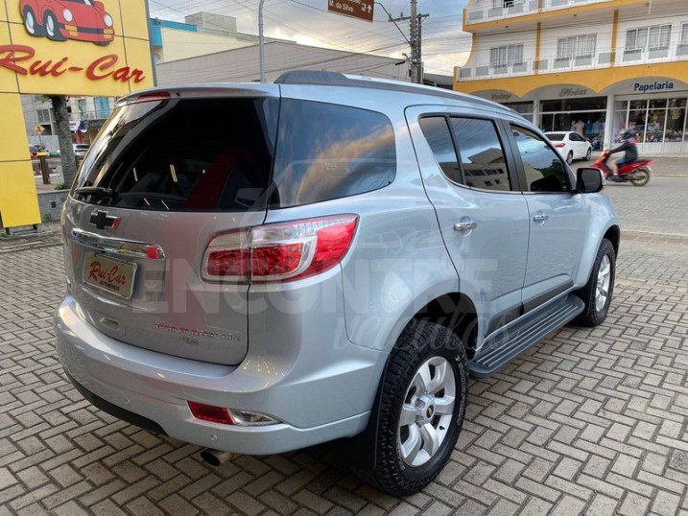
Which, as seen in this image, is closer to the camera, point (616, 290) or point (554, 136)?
point (616, 290)

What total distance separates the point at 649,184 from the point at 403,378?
56.3ft

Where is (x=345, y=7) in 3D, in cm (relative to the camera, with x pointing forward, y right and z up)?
(1927, 7, 897)

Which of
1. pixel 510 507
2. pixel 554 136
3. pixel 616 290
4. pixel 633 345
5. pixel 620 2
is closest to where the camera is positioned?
pixel 510 507

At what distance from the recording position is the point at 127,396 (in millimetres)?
2232

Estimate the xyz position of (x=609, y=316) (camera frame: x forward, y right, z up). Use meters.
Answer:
(5.11, 2.52, -0.55)

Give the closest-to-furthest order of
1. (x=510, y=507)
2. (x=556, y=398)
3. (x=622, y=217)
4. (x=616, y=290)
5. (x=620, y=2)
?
(x=510, y=507), (x=556, y=398), (x=616, y=290), (x=622, y=217), (x=620, y=2)

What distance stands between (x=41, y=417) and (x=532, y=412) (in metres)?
3.02

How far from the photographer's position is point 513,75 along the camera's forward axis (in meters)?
32.0

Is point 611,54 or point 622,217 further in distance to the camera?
point 611,54

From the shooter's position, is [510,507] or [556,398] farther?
[556,398]

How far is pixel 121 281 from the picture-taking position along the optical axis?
2289 mm

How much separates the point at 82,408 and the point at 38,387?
532 millimetres

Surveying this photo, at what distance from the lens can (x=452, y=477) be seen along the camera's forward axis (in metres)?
2.71

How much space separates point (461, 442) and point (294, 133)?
1958 mm

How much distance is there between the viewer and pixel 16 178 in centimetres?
915

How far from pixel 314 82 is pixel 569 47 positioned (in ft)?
110

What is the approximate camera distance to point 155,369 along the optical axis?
214 cm

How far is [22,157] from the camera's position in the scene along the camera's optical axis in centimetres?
915

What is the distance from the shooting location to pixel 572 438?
3023 mm

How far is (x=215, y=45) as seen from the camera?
5284cm

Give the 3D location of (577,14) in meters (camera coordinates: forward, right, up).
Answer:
(29.92, 12.95, 13.51)

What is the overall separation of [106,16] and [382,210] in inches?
391
